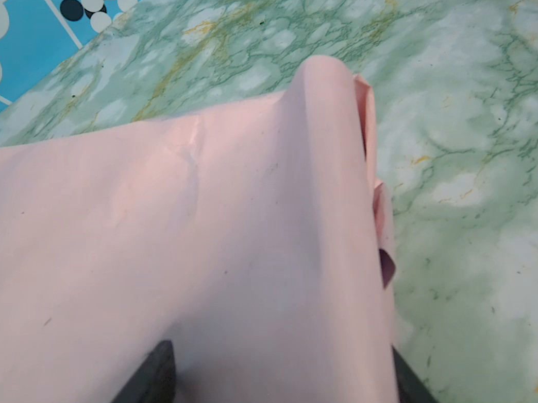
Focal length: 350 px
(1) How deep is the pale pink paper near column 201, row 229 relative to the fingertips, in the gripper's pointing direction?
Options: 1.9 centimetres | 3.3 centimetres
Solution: 3.3 centimetres
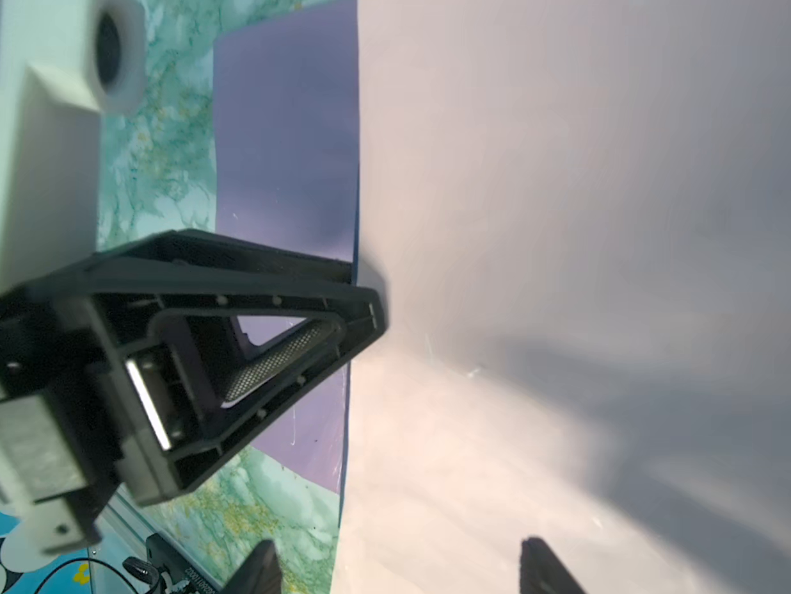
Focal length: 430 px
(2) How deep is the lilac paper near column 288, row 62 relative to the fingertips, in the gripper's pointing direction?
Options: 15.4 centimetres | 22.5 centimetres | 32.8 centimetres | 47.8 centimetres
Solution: 22.5 centimetres
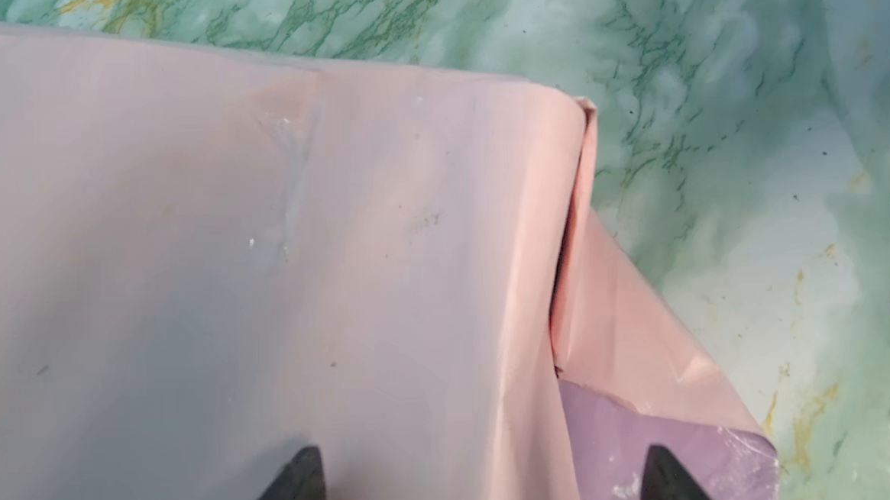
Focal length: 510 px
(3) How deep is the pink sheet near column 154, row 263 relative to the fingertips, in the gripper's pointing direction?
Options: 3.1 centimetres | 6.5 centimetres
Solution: 3.1 centimetres
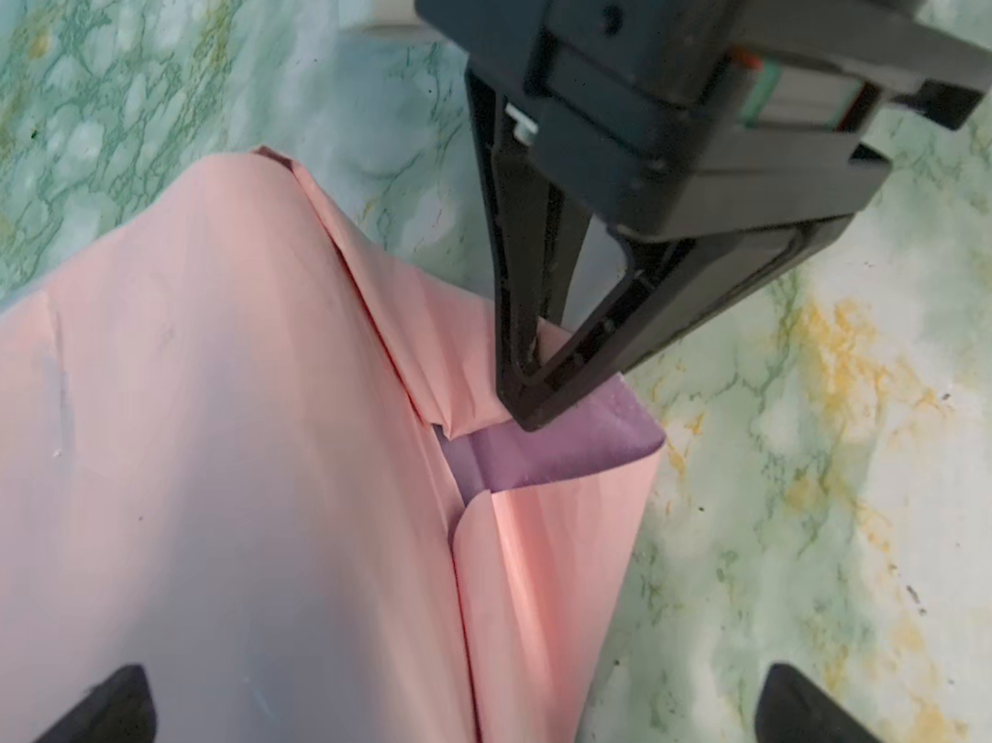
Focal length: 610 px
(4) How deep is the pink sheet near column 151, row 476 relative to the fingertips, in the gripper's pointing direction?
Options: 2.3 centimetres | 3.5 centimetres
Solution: 3.5 centimetres
